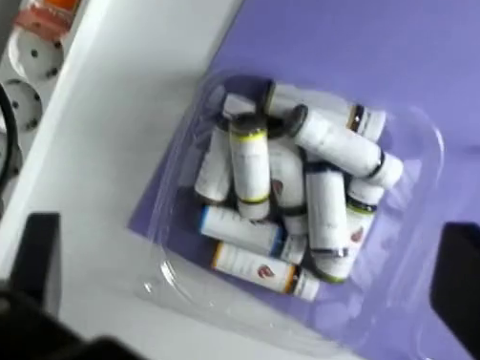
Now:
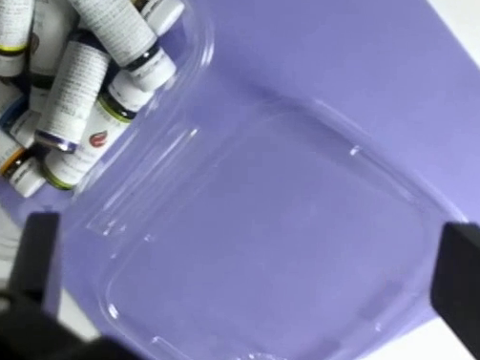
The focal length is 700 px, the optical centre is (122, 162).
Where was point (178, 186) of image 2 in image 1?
[429, 245]
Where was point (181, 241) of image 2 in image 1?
hidden
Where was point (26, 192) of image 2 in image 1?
[310, 297]
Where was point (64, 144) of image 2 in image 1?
[339, 252]
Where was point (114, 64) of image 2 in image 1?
[349, 176]
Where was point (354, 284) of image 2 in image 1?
out of view
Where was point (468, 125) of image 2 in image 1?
out of view
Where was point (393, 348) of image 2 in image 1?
out of view
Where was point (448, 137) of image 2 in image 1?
out of view
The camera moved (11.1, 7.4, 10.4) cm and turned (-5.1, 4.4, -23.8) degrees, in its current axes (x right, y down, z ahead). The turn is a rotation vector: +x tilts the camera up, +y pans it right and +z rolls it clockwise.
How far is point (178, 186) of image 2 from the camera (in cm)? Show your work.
In image 1: (429, 245)
Lens distortion: small
Without the rotation = (429, 245) rotated by (5.1, -4.4, 23.8) degrees = (321, 284)
Shift in x = 321 - 178 = 143 px
Pixels from centre = 321 - 122 = 199 px
Depth = (focal length × move right - pixels from centre × move ahead) / shift = (700 × 11.1 - 199 × 10.4) / 143 = (7770 - 2069.6) / 143 = 5700.4 / 143 = 39.9 cm
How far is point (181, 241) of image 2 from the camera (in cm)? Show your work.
In image 1: hidden, so can't triangulate
Depth by eye ≈ 41.2 cm
